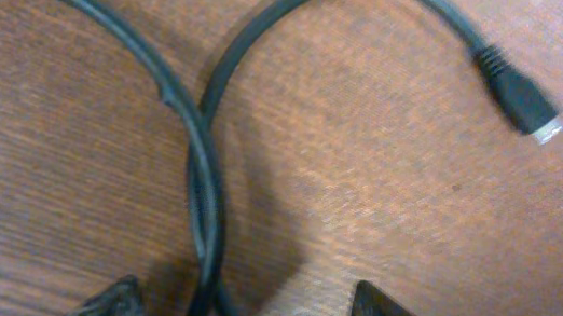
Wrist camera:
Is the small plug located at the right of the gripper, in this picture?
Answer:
yes
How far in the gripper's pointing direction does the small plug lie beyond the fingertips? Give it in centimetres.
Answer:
~7.2 cm
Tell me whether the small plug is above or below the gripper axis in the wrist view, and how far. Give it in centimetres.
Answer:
3.3 cm up
